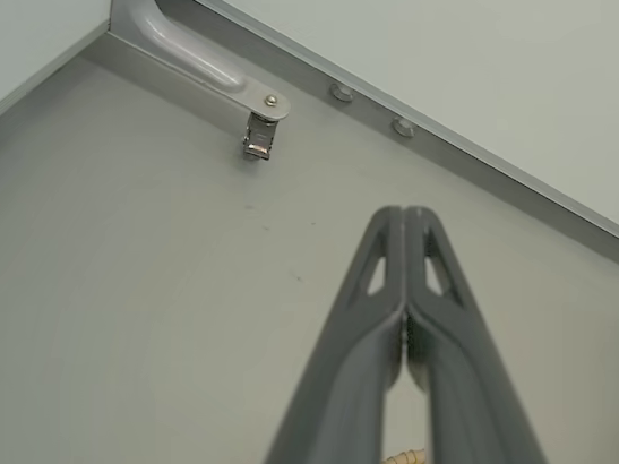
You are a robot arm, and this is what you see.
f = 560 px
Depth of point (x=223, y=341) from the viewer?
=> 20.6 in
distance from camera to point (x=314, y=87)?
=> 29.8 in
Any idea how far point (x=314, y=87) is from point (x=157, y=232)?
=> 12.5 in
